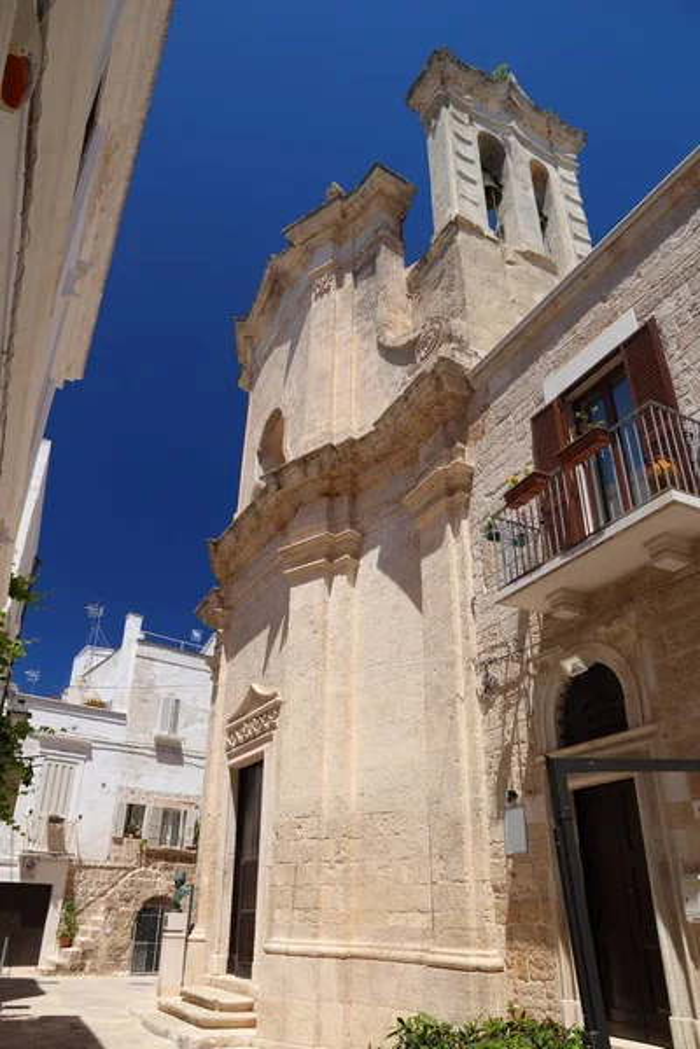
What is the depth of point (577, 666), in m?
6.592
